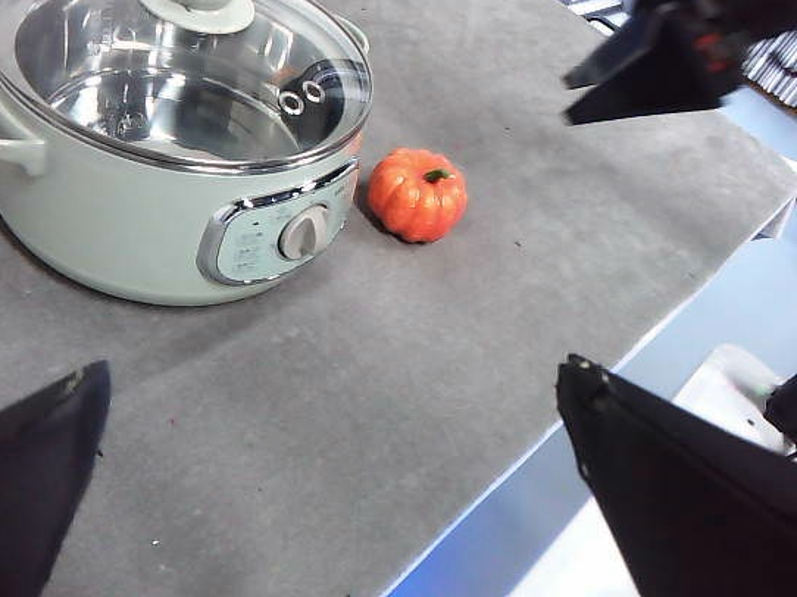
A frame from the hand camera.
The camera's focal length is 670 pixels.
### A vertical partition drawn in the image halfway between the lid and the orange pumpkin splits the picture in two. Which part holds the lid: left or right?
left

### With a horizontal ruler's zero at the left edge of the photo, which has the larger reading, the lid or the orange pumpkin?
the orange pumpkin

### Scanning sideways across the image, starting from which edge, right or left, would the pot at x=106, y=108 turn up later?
right

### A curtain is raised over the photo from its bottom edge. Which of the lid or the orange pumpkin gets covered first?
the orange pumpkin

